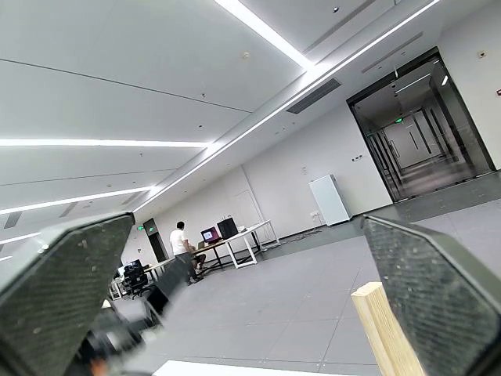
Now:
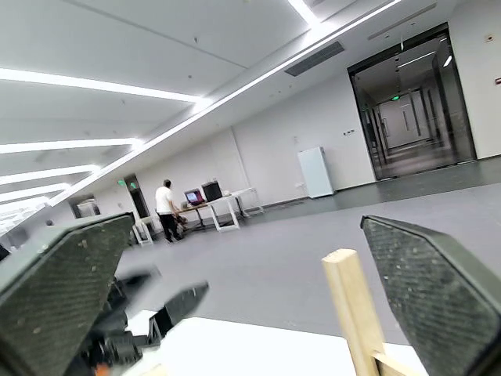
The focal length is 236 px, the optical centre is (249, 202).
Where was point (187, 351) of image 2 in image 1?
out of view
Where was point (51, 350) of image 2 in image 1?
on the gripper
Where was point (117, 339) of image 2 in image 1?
moved
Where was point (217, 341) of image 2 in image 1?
out of view
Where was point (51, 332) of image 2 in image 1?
on the gripper
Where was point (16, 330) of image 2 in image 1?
on the gripper
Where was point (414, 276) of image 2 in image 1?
on the gripper
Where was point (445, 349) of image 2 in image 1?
on the gripper
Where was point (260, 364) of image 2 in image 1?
out of view
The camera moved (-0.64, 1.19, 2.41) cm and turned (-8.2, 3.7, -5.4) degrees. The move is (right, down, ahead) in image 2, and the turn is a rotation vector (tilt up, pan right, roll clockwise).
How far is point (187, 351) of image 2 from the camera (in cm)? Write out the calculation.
In image 1: out of view, so can't triangulate
Estimated depth ≈ 52.6 cm
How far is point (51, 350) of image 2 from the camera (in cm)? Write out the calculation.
In image 1: it moves with the camera, so can't triangulate
Estimated depth ≈ 5.6 cm
